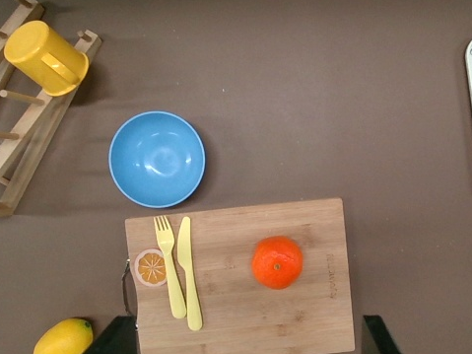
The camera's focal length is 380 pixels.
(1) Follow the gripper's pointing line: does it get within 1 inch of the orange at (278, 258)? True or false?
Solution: false
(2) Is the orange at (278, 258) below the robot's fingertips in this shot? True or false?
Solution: False.
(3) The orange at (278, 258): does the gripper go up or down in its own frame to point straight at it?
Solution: In the tool frame, the vertical direction toward the orange at (278, 258) is down.
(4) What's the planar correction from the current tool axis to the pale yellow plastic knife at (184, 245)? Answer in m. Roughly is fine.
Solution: Move 0.13 meters to the left and 0.07 meters down.
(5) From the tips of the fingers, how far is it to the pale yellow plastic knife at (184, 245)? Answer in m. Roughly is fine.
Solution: 0.43 meters from the fingertips.
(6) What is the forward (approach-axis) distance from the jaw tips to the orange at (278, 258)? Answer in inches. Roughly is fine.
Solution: It's 14 inches.
